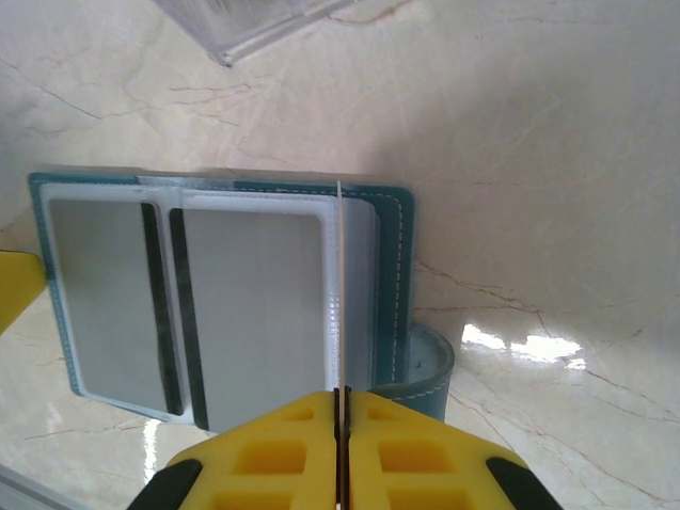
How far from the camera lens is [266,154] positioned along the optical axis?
132mm

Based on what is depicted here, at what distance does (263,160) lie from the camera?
133 mm

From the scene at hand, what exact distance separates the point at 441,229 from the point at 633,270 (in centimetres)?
4.8

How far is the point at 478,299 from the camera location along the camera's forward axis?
12.0 centimetres

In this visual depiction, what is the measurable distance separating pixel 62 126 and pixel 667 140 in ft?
0.643

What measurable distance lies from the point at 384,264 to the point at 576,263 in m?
0.050

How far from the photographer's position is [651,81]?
0.304ft

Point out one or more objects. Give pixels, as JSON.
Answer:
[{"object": "credit card", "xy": [341, 267]}]

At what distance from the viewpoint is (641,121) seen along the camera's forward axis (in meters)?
0.095

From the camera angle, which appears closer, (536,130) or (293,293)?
(536,130)

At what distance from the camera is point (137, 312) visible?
0.158m

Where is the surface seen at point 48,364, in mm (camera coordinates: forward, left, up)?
(209, 148, -56)

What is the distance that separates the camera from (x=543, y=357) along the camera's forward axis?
117 millimetres

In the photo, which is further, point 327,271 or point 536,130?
point 327,271

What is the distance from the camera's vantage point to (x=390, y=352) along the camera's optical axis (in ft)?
0.422

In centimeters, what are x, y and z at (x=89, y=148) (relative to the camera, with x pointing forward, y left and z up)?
(16.0, 9.7, 4.1)

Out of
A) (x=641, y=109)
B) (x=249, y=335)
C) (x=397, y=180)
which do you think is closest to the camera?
(x=641, y=109)
